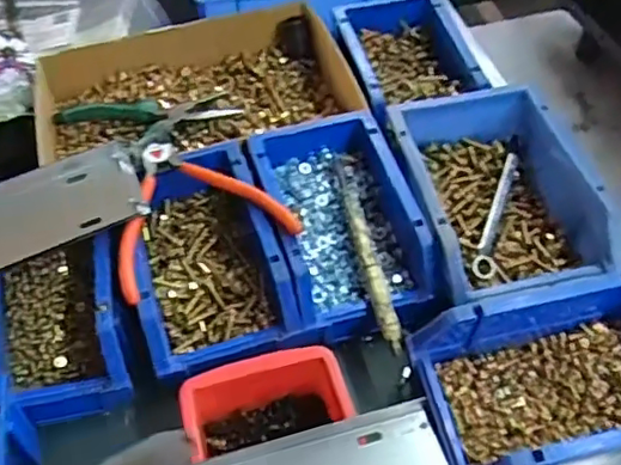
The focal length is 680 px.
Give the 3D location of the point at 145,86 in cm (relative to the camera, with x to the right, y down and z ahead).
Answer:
(-15.3, -13.5, 62.6)

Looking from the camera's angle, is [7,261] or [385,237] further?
[385,237]

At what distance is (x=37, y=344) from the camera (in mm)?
474

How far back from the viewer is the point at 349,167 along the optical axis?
0.54 meters

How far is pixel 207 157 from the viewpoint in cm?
51.4

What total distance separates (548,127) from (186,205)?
0.933 feet

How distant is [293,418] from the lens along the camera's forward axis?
44.1 cm

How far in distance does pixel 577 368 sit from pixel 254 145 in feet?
0.92

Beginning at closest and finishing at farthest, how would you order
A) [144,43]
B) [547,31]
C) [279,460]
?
[279,460], [144,43], [547,31]

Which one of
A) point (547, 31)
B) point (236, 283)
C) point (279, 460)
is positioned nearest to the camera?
point (279, 460)

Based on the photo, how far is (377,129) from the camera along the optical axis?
52.3 centimetres

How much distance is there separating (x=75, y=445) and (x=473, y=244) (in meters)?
0.31

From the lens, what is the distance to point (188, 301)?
477mm

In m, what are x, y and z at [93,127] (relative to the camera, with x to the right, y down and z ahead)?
(-0.194, -0.094, 0.603)

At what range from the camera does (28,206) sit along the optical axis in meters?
0.47

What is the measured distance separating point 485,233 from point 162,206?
0.25m

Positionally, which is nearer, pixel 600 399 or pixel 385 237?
pixel 600 399

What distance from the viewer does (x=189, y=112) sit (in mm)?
602

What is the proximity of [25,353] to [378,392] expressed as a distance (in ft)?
0.82

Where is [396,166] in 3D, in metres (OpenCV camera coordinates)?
(0.063, -0.048, 0.499)

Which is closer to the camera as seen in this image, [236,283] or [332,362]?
[332,362]

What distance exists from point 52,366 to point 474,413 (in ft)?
0.94

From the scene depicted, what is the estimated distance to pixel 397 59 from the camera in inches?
25.37
